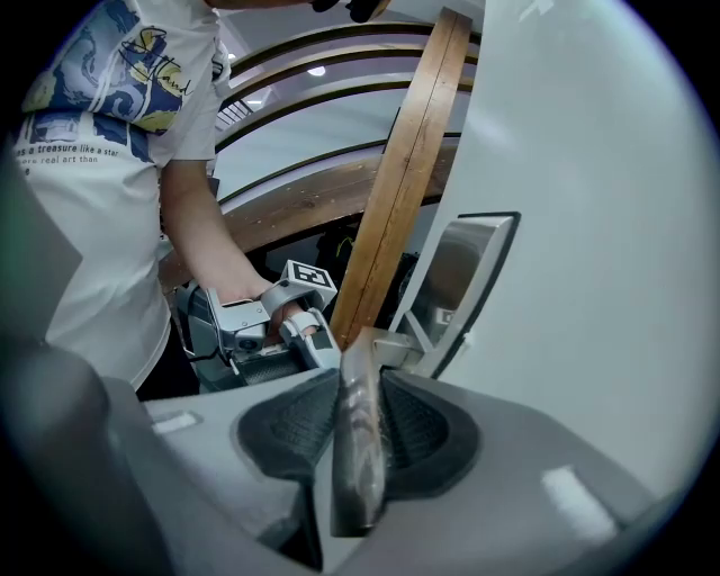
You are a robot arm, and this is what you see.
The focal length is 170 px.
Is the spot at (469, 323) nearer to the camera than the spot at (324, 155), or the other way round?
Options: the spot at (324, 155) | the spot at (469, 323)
the spot at (469, 323)
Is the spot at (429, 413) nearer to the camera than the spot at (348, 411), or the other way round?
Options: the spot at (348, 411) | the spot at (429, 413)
the spot at (429, 413)
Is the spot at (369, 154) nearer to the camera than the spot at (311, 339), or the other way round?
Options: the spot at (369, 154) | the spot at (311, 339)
the spot at (311, 339)
